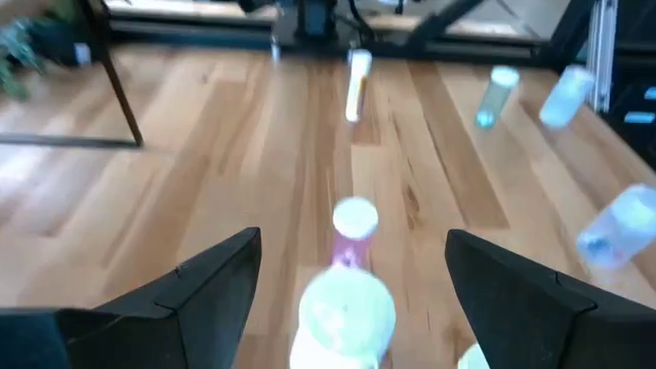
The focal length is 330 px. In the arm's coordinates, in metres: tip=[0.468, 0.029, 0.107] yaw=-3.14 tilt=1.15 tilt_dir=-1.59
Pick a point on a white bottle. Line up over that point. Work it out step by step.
White bottle: at (343, 314)
Where the gripper would land: (351, 294)
Gap right in the picture: about -0.003 m
Gap up in the picture: about -0.008 m
Picture right, in the arm's axes = (cos(yaw), sin(yaw)) = (cos(-3.14), sin(-3.14)) = (-1.000, -0.002)
Picture up, in the arm's axes = (-sin(yaw), cos(yaw)) = (0.002, -1.000)
Move = gap right * picture right + gap up * picture up = -0.003 * (-1.000, -0.002) + (-0.008) * (0.002, -1.000) = (0.003, 0.008) m
New position = tip + move = (0.468, 0.029) + (0.003, 0.008) = (0.471, 0.037) m
Distance to move = sqrt(0.003^2 + 0.008^2) = 0.009 m
Lined up before moving (within 0.02 m)? 0.009 < 0.02, so yes
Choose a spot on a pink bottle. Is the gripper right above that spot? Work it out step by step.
Pink bottle: at (353, 231)
Where the gripper would land: (351, 294)
Gap right in the picture: about 0.006 m
Gap up in the picture: about 0.056 m
Picture right, in the arm's axes = (cos(yaw), sin(yaw)) = (cos(-3.14), sin(-3.14)) = (-1.000, -0.002)
Picture up, in the arm's axes = (-sin(yaw), cos(yaw)) = (0.002, -1.000)
Move = gap right * picture right + gap up * picture up = 0.006 * (-1.000, -0.002) + 0.056 * (0.002, -1.000) = (-0.006, -0.056) m
New position = tip + move = (0.468, 0.029) + (-0.006, -0.056) = (0.462, -0.027) m
Distance to move = sqrt((-0.006)^2 + (-0.056)^2) = 0.056 m
Lined up (within 0.02 m)? 0.056 >= 0.02, so no
